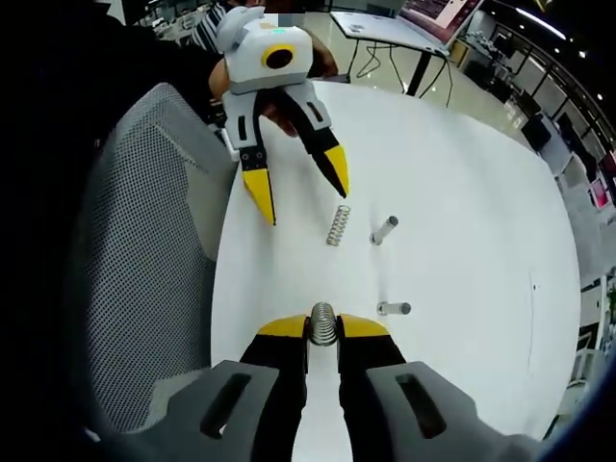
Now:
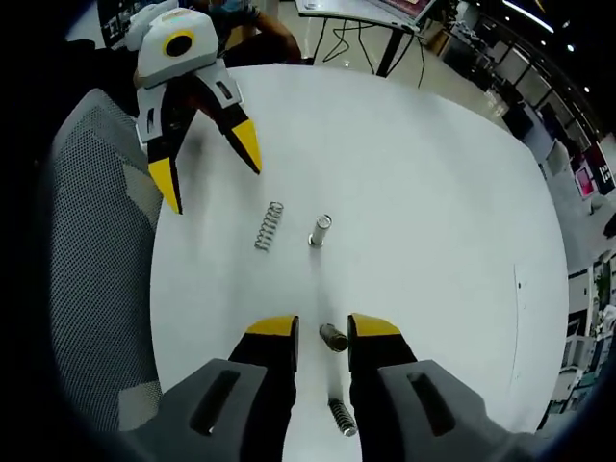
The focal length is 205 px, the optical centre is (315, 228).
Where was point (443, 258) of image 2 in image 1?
[473, 260]
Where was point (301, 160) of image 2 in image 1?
[360, 172]
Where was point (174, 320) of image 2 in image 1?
[241, 310]
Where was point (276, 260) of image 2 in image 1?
[344, 255]
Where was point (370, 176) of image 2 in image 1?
[416, 189]
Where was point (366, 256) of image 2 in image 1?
[415, 255]
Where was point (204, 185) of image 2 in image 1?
[274, 187]
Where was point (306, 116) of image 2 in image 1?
[360, 133]
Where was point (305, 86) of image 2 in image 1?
[354, 104]
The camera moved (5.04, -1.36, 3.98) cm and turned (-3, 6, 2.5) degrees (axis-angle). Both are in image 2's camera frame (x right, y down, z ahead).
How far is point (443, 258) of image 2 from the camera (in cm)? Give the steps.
Same point in image 1: (473, 260)
Lens distortion: too large to triangulate
Depth ≈ 23.0 cm
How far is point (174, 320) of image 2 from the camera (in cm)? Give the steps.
Same point in image 1: (241, 310)
Lens distortion: too large to triangulate
Depth ≈ 16.6 cm
